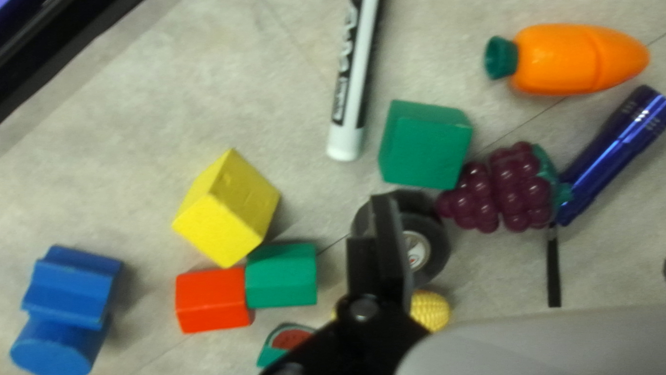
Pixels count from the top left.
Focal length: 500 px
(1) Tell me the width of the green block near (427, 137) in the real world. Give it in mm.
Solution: Roughly 44mm.
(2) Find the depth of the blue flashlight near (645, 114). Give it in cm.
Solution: About 26.6cm.
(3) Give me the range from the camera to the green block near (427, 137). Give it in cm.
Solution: 25.5cm, roughly.
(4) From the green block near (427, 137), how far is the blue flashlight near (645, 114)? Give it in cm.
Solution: Close to 11.8cm.
